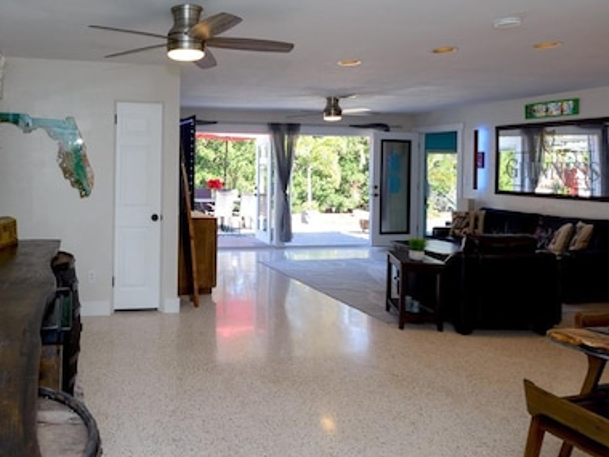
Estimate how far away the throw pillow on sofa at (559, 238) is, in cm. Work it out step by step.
Opposite edges: (570, 222), (554, 253)
Actual size ≈ 40.9 cm
Size in pixels = √((570 − 554)² + (253 − 222)²) = 35 px
Focal length ≈ 570 px
Depth = focal length × actual size / size in pixels = 570 × 40.9 / 35 = 666.1 cm
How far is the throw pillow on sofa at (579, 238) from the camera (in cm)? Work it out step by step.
Opposite edges: (586, 222), (576, 251)
Actual size ≈ 33.7 cm
Size in pixels = √((586 − 576)² + (251 − 222)²) = 31 px
Depth = focal length × actual size / size in pixels = 570 × 33.7 / 31 = 619.6 cm
